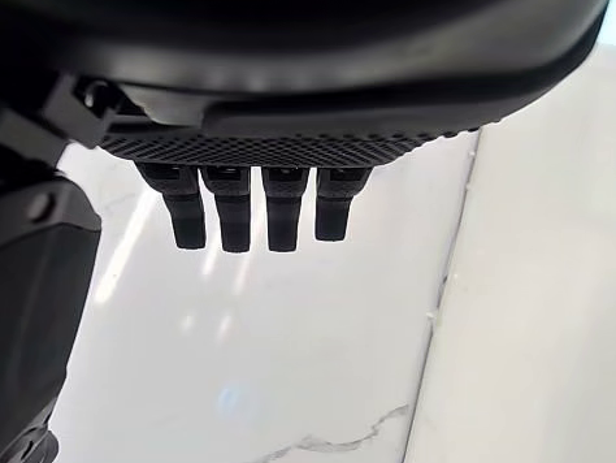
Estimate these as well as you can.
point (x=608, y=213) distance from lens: 505 mm
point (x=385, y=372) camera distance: 541 mm
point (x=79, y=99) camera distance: 55 mm
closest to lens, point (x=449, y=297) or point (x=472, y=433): Point (x=472, y=433)
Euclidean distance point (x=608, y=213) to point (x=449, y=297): 207 mm
